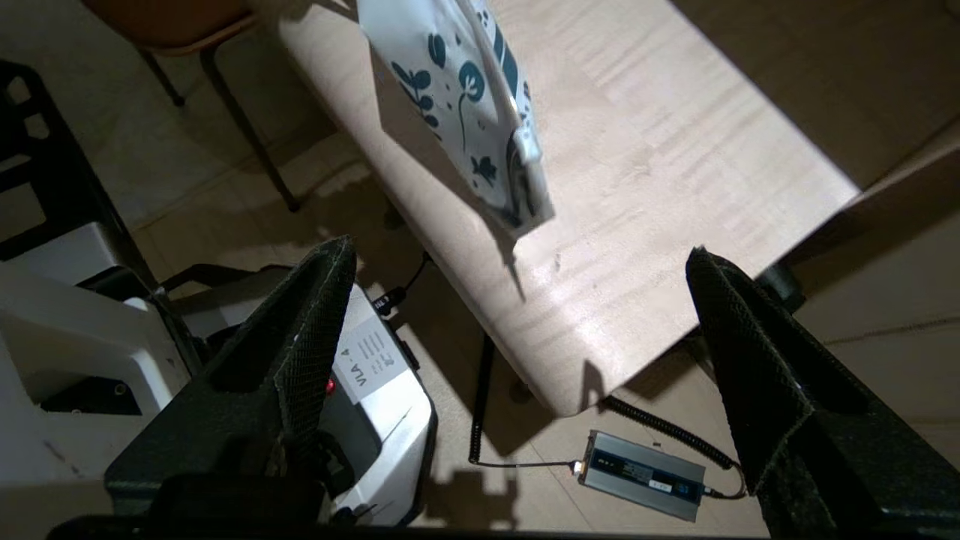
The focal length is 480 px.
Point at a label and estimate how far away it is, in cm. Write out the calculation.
Pixel: (368, 362)
Opposite edges: (336, 377), (392, 342)
Apparent size = sqrt((392 - 336)^2 + (377 - 342)^2) = 66 px
True size: about 9.9 cm
Depth = focal length * true size / apparent size = 480 * 9.9 / 66 = 72.0 cm
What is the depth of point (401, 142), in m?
0.285
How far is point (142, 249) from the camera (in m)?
1.055
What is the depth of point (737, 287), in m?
0.101
